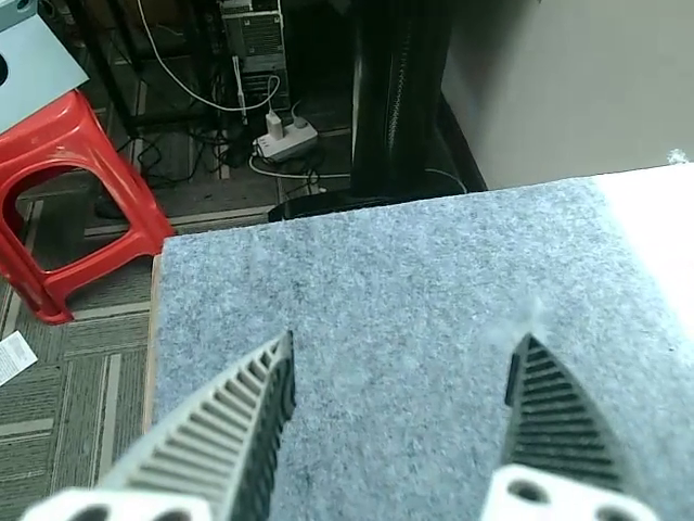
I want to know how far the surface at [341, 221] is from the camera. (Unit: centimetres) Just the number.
36.5

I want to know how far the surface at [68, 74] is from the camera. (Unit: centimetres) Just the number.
100.1

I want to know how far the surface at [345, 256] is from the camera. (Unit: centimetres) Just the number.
34.9

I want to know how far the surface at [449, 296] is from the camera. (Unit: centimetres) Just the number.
33.5

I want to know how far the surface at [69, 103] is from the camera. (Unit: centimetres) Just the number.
99.2

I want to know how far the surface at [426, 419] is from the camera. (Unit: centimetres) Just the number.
28.6

